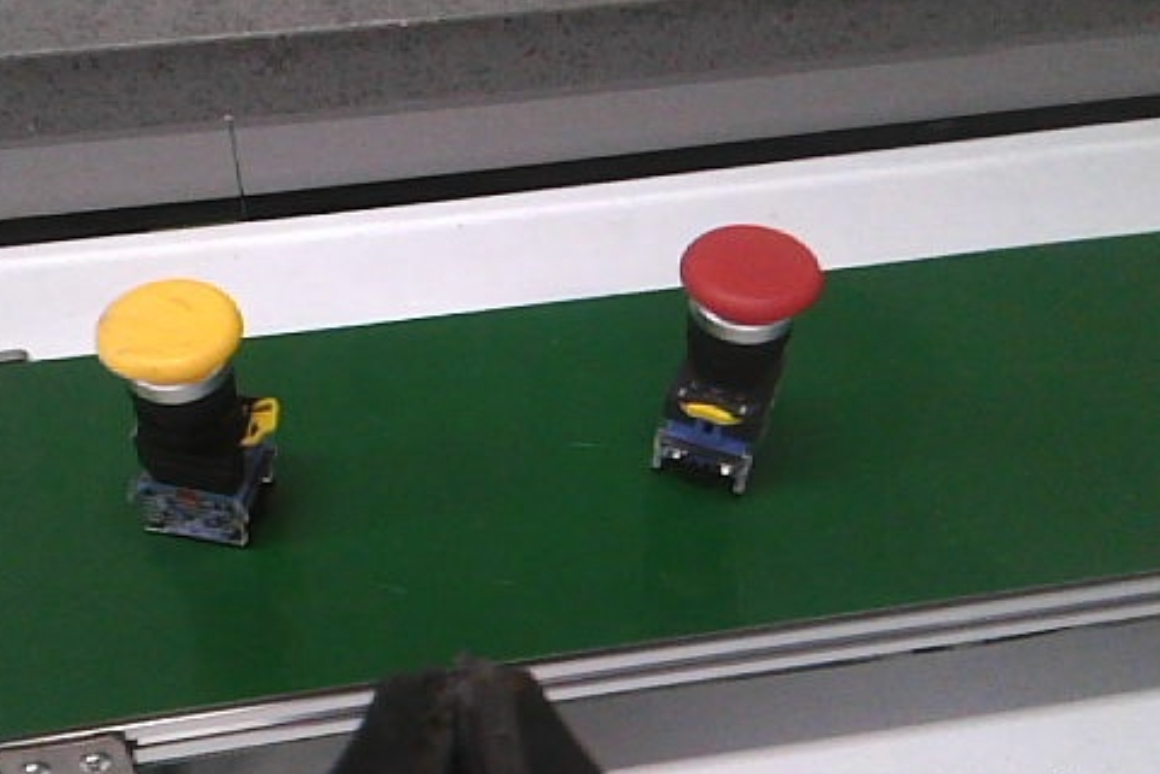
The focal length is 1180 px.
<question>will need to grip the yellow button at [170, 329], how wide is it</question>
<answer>3.7 cm</answer>
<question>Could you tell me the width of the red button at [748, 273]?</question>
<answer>3.6 cm</answer>
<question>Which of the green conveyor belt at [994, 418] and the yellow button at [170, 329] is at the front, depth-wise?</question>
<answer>the yellow button</answer>
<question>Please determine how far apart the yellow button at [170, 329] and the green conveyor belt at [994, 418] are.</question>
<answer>26.1 cm</answer>
